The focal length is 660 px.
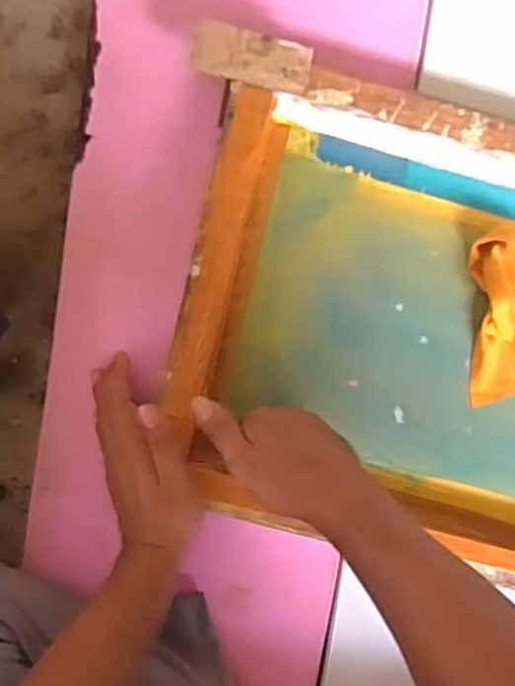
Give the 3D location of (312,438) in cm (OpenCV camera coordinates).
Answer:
(4.0, 7.1, 47.5)

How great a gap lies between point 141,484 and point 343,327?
21.9 cm

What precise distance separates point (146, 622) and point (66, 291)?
28.9cm

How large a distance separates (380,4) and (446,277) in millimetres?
231

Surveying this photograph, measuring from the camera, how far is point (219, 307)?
1.866ft

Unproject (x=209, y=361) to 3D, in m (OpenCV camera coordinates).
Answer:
(-0.038, 0.021, 0.556)

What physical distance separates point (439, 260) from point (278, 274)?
139 mm

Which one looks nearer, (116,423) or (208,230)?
(116,423)

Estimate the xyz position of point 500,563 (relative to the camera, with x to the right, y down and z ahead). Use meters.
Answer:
(0.203, 0.182, 0.519)

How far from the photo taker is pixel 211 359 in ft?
1.892

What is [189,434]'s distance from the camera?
54.1 cm

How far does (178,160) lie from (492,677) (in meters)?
0.468

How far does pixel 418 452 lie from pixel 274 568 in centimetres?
16.4

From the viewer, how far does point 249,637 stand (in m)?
0.556

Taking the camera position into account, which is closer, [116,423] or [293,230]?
[116,423]

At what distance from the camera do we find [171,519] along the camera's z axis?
478 millimetres

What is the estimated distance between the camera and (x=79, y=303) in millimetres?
589

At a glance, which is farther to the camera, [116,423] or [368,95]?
[368,95]

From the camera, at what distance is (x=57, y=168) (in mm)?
633

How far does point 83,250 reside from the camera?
1.946 ft

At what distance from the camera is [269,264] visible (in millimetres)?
589
